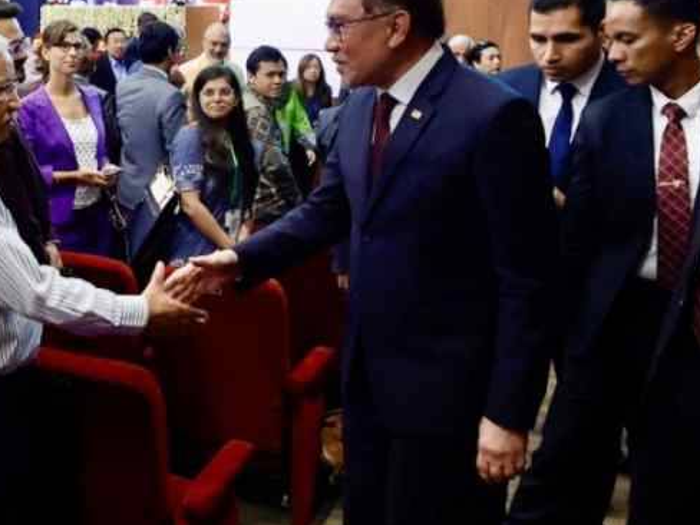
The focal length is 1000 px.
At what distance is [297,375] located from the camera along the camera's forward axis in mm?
2603

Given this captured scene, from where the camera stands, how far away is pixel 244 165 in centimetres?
342

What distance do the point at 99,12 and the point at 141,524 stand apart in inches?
242

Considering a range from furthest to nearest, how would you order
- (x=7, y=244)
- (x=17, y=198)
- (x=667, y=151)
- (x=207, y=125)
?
1. (x=207, y=125)
2. (x=17, y=198)
3. (x=667, y=151)
4. (x=7, y=244)

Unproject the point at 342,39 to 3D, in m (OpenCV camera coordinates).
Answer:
(-0.02, -0.40, 1.79)

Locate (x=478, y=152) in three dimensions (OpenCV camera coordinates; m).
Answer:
(0.21, -0.18, 1.68)

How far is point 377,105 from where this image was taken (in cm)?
185

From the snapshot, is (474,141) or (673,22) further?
(673,22)

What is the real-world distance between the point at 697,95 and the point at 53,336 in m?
1.56

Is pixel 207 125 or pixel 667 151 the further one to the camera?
pixel 207 125

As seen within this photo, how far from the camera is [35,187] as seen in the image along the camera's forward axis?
2.76 meters

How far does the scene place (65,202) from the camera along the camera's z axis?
3.56 m

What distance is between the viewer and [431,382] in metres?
1.77

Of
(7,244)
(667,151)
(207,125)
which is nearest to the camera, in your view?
(7,244)

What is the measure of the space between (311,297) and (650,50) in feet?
4.40

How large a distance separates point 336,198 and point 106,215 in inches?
72.6

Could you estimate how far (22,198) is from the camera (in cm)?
260

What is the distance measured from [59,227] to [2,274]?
2.00m

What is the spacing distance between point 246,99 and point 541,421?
5.34 ft

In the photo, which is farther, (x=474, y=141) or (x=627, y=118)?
(x=627, y=118)

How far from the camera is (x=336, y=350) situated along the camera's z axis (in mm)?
3193

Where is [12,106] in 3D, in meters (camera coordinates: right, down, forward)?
(-0.62, -0.29, 1.78)

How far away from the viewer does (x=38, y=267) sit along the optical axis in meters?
1.73
